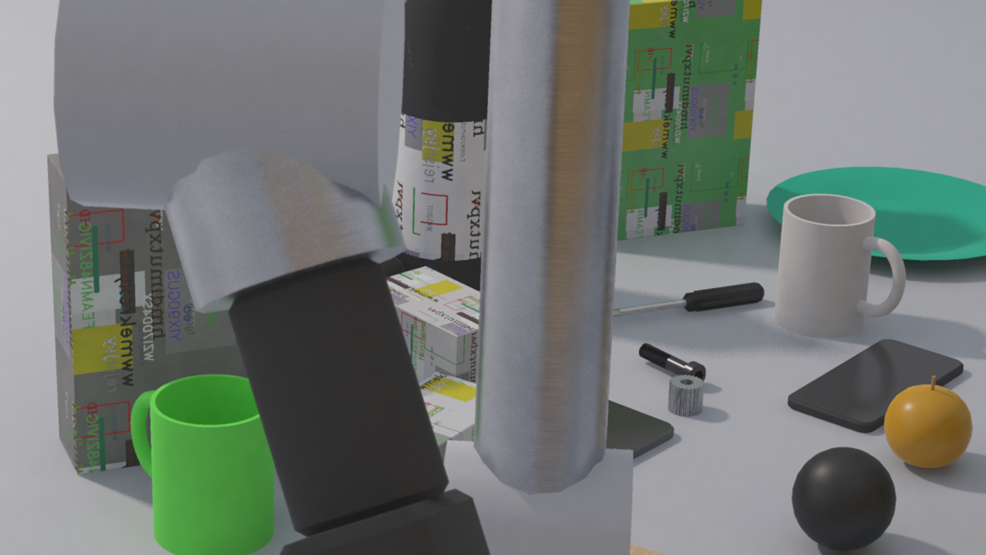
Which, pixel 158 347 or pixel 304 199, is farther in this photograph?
pixel 158 347

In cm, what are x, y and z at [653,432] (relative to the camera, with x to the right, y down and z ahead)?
(11.3, 10.9, 162.5)

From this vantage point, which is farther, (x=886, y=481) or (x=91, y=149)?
(x=886, y=481)

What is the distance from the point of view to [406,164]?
181.2 cm

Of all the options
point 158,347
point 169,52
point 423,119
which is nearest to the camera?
point 169,52

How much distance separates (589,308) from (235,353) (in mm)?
451

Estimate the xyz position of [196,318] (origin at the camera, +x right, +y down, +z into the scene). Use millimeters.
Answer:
(-199, 28, 1546)

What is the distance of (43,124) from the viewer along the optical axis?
2.224 m

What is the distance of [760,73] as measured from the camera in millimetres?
2453

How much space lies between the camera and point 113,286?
151.5cm

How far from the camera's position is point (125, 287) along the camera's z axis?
59.76 inches

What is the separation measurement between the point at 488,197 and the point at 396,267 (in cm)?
64.3

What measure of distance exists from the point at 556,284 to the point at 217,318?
44.2cm

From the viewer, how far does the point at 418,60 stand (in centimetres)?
177.2

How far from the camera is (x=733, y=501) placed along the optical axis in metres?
1.551

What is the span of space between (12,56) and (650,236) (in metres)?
0.792

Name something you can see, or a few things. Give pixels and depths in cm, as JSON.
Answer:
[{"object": "ball", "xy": [844, 499], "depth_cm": 145.5}, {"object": "gear", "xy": [685, 396], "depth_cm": 166.5}]

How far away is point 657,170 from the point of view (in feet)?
6.490
